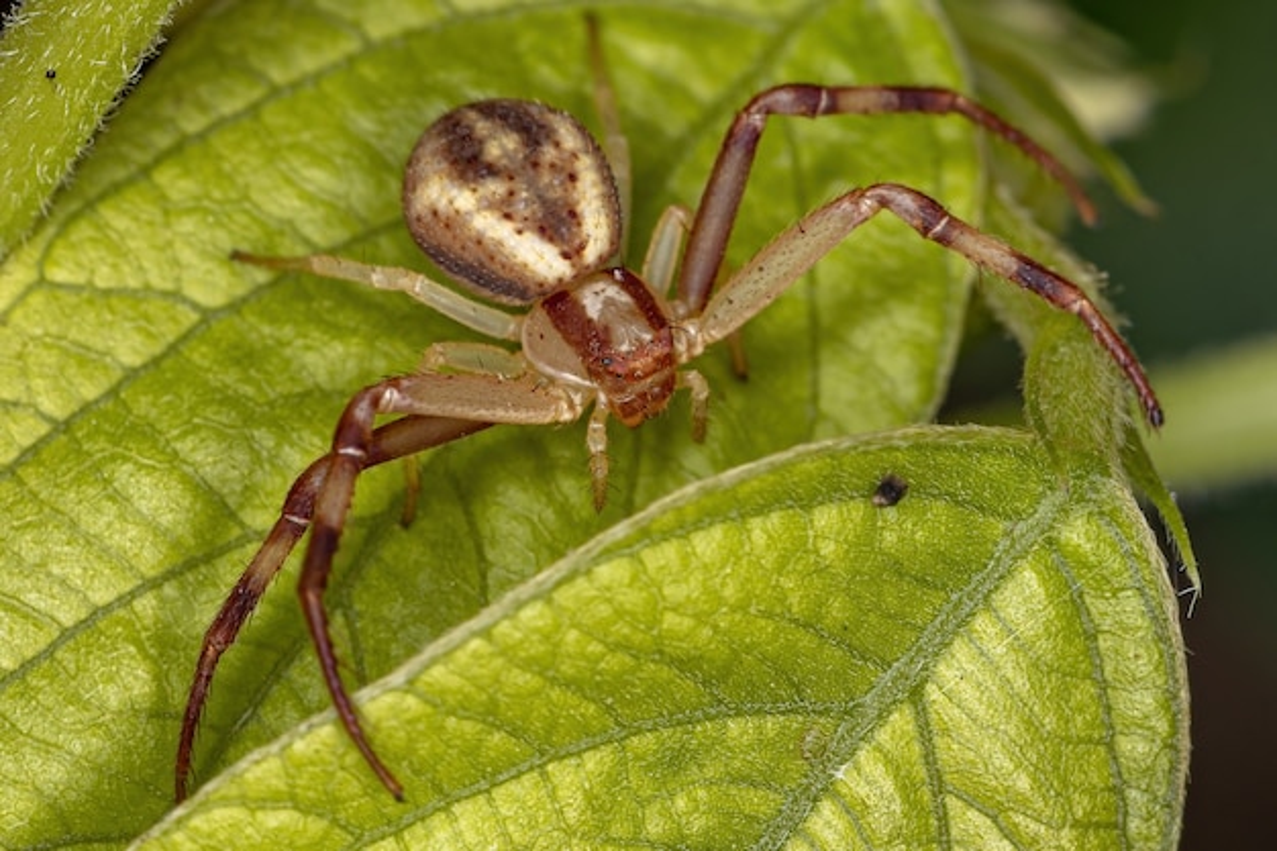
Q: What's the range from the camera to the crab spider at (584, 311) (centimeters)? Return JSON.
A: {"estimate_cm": 4}
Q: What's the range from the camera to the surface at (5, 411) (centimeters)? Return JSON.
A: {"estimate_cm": 4}
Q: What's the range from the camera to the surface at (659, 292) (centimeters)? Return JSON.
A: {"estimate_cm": 5}
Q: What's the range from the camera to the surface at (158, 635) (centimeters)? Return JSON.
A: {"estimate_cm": 4}
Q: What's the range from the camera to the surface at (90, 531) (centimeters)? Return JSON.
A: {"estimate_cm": 4}
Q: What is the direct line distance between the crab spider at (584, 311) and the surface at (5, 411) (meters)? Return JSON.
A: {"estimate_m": 0.01}
